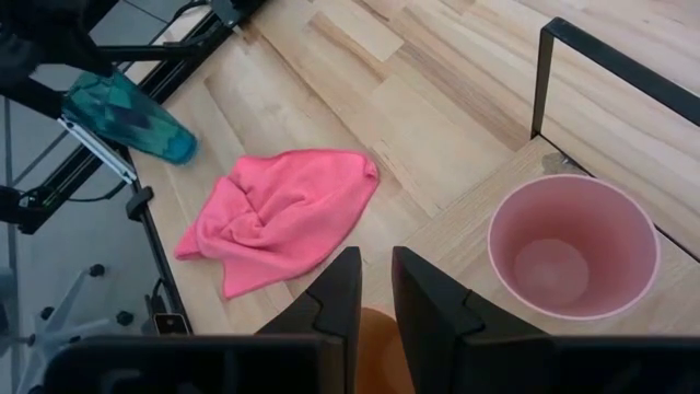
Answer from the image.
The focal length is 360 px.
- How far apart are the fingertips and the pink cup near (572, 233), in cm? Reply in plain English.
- 22.7 centimeters, roughly.
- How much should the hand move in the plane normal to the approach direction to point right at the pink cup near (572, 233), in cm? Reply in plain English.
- Move the gripper 16.1 centimeters right and 6.3 centimeters down.
